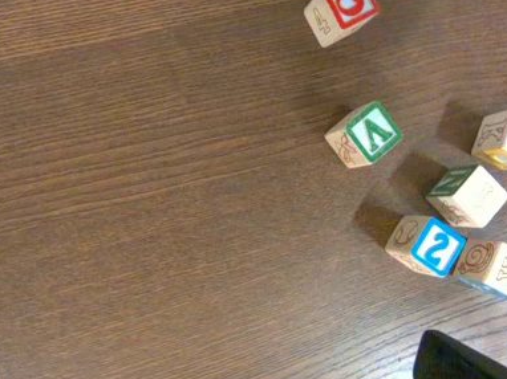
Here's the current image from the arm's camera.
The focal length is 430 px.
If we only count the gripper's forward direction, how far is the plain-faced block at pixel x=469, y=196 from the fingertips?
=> approx. 18.3 centimetres
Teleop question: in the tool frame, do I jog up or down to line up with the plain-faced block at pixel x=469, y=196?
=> down
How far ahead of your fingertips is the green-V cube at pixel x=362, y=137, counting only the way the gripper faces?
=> approx. 18.9 centimetres
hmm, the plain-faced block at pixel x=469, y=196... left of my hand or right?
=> right
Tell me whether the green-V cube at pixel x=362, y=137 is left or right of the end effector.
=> right
